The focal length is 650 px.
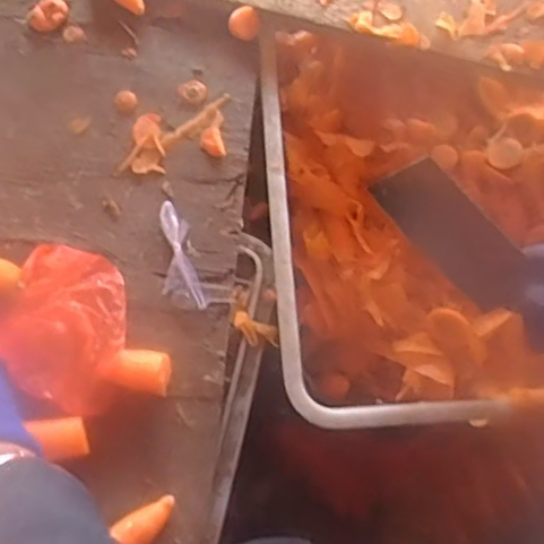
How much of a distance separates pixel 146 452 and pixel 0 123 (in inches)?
12.39

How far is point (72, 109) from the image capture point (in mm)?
578

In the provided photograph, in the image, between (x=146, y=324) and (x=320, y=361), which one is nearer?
(x=146, y=324)

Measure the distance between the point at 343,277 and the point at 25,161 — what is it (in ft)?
1.009

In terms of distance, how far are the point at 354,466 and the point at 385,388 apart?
0.167 m

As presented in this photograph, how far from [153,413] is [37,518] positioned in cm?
18.1

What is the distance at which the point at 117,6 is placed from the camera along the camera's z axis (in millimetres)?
606

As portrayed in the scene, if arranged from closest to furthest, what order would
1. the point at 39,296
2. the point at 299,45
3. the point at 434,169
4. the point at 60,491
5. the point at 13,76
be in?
the point at 60,491, the point at 434,169, the point at 39,296, the point at 13,76, the point at 299,45

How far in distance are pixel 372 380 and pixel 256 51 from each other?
34.1 cm

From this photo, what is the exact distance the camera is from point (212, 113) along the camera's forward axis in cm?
58.5

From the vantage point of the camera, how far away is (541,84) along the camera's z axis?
58.8 cm

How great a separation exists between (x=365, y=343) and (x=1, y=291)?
331 mm

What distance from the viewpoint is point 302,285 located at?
623mm

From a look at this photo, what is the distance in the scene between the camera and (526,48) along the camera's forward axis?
58.3cm

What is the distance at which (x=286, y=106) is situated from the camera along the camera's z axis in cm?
65.7

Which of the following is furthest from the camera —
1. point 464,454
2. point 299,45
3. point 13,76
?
point 464,454

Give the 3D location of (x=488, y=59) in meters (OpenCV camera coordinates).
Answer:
(0.194, -0.191, 0.581)

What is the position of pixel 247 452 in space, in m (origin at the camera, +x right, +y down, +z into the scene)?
(-0.029, 0.210, 0.765)

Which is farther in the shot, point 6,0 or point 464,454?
point 464,454

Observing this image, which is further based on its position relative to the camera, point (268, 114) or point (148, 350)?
point (268, 114)

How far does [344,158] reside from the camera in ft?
2.128

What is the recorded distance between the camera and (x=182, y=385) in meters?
0.529

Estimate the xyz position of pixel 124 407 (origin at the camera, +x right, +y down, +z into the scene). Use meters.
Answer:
(-0.116, 0.106, 0.515)
